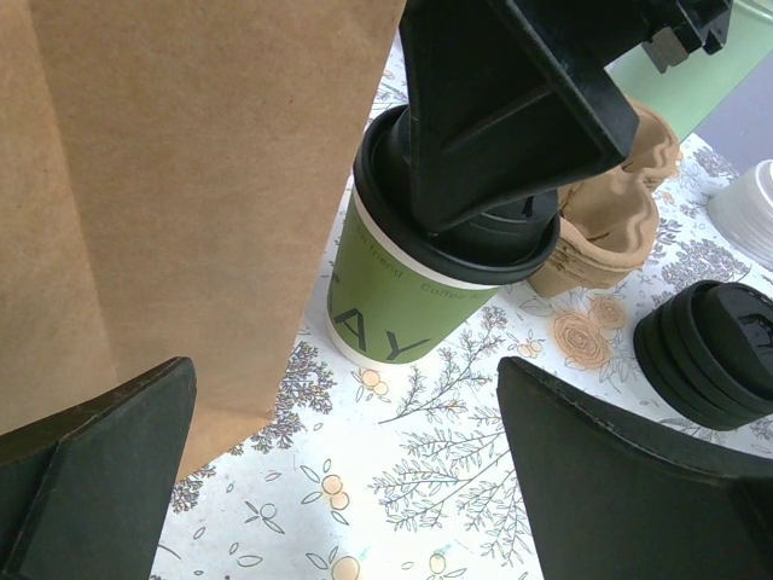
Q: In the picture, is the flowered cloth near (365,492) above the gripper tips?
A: No.
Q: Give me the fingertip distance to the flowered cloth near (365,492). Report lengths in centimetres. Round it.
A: The flowered cloth near (365,492) lies roughly 12 cm from the fingertips.
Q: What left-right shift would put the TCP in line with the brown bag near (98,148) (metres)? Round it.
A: Centering the tool tip on the brown bag near (98,148) calls for a sideways translation of 0.05 m to the left.
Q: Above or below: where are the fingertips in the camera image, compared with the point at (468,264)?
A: The fingertips appear below the point at (468,264) in the camera image.
